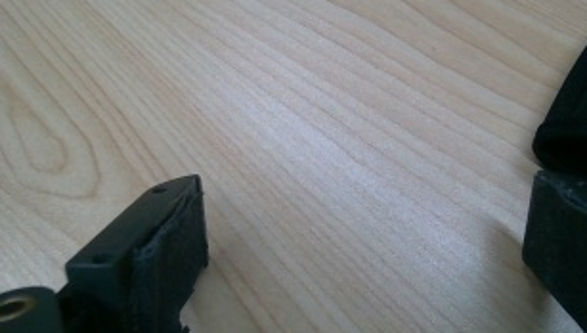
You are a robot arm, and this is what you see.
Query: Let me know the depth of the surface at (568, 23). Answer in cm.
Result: 13.6 cm
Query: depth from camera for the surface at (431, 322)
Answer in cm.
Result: 9.4 cm
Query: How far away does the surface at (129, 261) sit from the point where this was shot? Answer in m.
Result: 0.064 m
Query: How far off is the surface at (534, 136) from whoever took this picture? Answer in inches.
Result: 4.5 in
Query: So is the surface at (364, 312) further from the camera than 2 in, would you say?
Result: Yep
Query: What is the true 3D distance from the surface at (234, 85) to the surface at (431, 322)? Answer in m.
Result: 0.087 m
